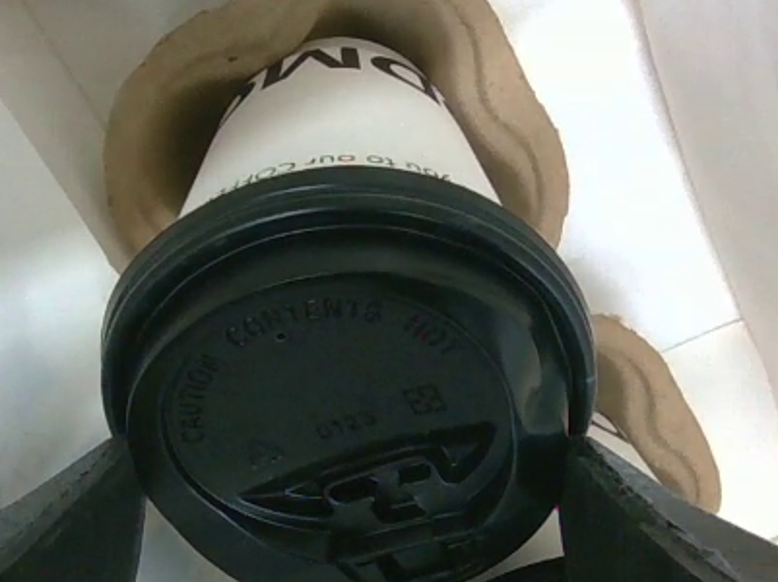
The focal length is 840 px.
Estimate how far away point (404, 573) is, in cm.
15.5
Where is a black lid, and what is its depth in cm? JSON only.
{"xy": [350, 334], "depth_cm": 13.4}
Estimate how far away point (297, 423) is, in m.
0.142
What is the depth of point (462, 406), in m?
0.139
